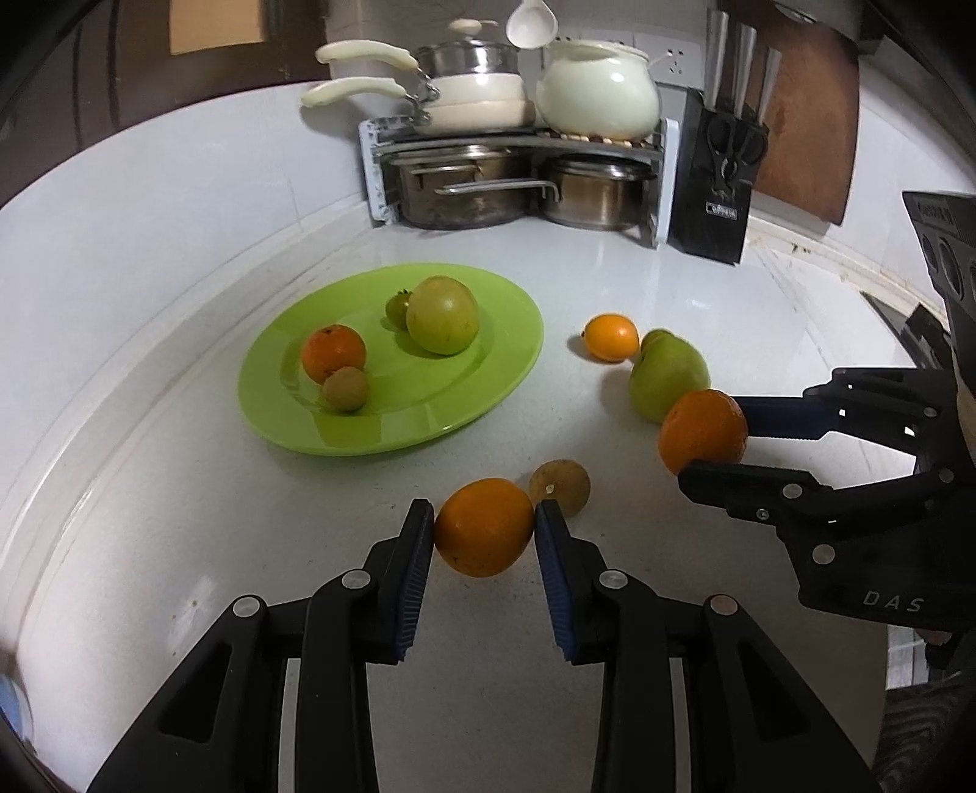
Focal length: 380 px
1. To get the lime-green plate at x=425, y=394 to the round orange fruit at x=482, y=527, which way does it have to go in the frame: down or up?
down
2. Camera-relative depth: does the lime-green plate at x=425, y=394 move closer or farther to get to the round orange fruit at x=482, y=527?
closer
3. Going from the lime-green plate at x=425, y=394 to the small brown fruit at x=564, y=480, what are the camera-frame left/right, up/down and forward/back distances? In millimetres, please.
70 right / 40 down / 68 back
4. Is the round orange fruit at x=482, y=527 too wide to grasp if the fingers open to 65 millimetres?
Nope.
